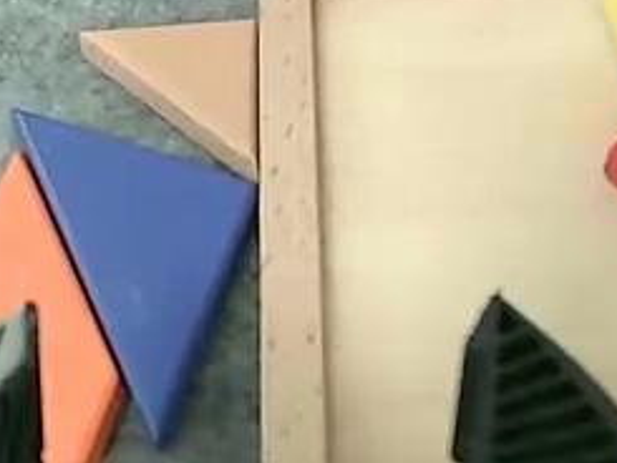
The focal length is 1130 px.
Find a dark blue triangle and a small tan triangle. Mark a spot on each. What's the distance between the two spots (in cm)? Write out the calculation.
Dark blue triangle: at (152, 225), depth ≈ 19.5 cm
Small tan triangle: at (192, 69), depth ≈ 20.9 cm
Difference across the image ≈ 2.9 cm
Depth difference = 20.9 − 19.5 = 1.4 cm
Total distance = √(difference across the image² + depth difference²) = √(2.9² + 1.4²) = 3.2 cm
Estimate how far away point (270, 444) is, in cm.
17.4
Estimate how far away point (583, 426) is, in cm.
10.6
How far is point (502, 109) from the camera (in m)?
0.20
